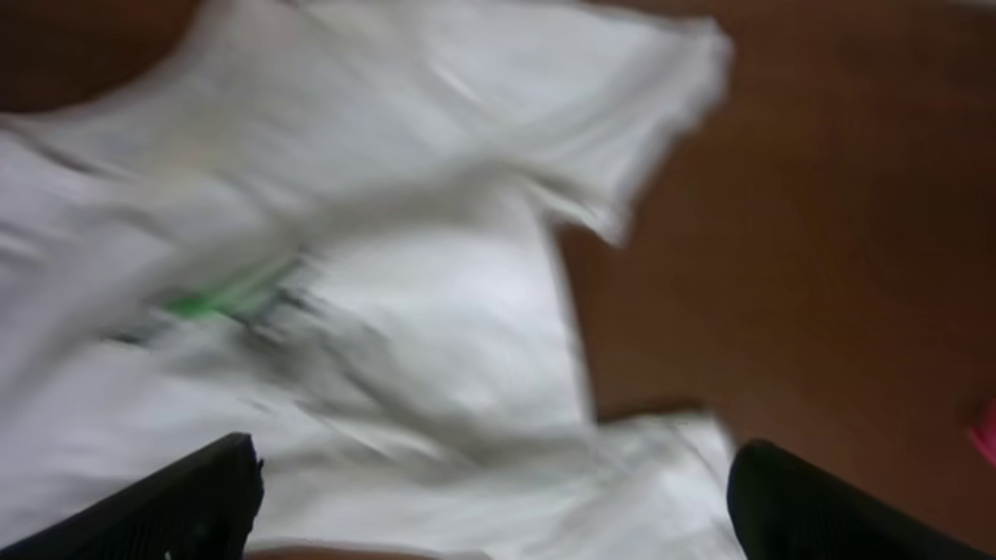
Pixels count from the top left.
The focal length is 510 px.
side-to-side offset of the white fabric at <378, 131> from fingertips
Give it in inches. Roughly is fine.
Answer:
I'd say 3 inches to the left.
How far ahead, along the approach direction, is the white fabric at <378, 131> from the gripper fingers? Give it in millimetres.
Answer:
The white fabric at <378, 131>: 288 millimetres.
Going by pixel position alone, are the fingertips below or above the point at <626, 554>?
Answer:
In the picture, the fingertips are above the point at <626, 554>.
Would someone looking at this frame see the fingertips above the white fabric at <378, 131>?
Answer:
No.
